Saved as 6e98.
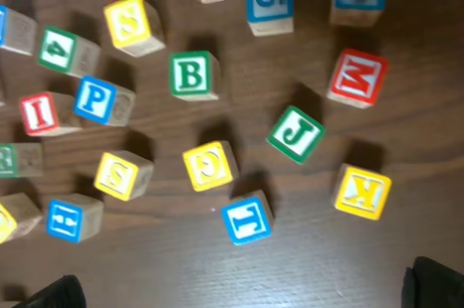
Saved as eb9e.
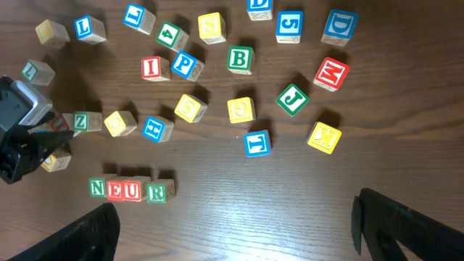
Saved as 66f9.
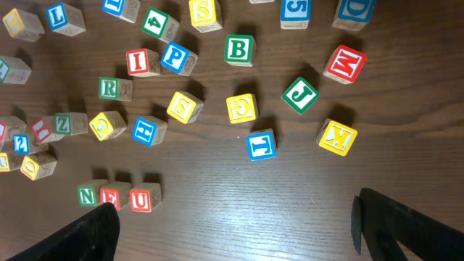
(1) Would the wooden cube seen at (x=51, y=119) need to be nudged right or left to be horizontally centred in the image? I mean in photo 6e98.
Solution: right
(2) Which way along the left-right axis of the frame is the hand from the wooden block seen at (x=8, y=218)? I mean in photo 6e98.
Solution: right
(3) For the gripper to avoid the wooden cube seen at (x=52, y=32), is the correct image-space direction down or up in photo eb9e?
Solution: down
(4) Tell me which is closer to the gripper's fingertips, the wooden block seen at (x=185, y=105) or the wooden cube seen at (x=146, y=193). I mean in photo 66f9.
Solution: wooden block
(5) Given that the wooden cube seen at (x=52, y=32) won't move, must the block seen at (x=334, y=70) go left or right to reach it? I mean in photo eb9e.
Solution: left
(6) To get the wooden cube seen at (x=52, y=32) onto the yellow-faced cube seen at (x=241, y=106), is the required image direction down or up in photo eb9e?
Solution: down
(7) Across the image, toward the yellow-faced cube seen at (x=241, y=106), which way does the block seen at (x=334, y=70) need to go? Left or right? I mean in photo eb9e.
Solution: left
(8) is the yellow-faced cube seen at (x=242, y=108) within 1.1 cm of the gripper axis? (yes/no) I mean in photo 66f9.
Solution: no
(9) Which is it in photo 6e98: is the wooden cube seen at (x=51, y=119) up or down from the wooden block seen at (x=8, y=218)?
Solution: up
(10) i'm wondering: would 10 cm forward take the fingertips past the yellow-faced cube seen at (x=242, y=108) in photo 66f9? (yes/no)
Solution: no
